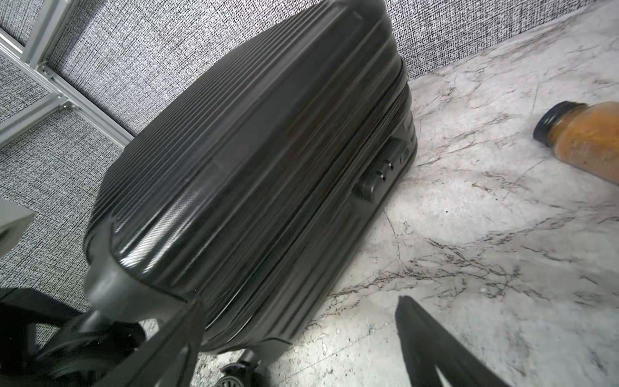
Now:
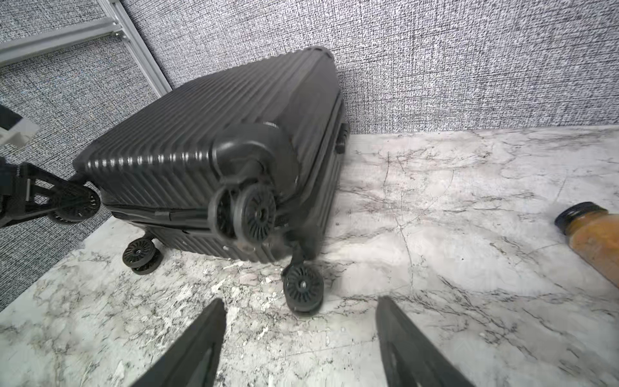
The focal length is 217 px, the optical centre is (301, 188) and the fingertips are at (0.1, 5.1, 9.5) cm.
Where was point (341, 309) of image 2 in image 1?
[333, 308]
